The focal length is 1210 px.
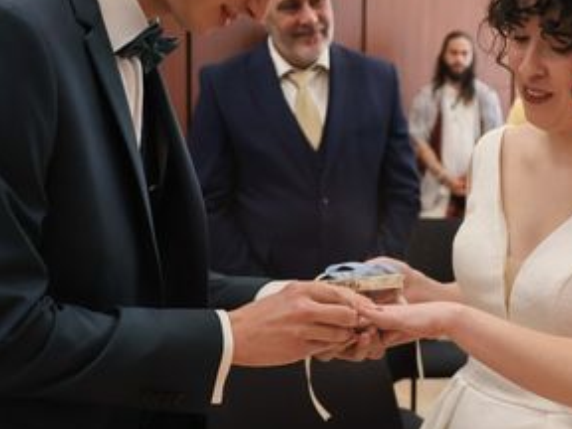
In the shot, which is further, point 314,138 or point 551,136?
point 314,138

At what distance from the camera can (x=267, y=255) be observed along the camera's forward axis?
4147 millimetres

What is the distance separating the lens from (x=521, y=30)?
1968 millimetres

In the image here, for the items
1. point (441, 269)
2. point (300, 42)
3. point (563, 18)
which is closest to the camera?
point (563, 18)

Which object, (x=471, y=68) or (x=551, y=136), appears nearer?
(x=551, y=136)

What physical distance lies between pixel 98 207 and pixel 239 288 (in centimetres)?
60

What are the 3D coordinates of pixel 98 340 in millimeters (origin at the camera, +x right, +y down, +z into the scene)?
(-229, 155, 1509)

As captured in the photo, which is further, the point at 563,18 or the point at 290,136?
the point at 290,136

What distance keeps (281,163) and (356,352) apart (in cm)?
223

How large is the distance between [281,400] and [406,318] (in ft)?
2.86

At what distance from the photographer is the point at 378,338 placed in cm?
192

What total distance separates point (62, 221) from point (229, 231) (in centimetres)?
258

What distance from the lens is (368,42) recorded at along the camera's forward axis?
897 centimetres

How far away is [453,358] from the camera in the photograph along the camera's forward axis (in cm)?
480

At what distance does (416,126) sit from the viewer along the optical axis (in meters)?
8.34

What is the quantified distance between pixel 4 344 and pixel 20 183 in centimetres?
19

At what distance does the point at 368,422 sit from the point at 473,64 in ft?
20.1

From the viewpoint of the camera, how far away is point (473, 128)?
8.25m

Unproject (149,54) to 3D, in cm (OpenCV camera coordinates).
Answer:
(-19, -22, 174)

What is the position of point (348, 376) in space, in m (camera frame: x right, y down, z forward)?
(0.14, 0.37, 2.75)

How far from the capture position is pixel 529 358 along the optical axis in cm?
181

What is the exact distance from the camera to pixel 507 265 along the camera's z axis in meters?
2.03

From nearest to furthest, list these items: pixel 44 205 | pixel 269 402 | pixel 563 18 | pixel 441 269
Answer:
1. pixel 44 205
2. pixel 563 18
3. pixel 269 402
4. pixel 441 269
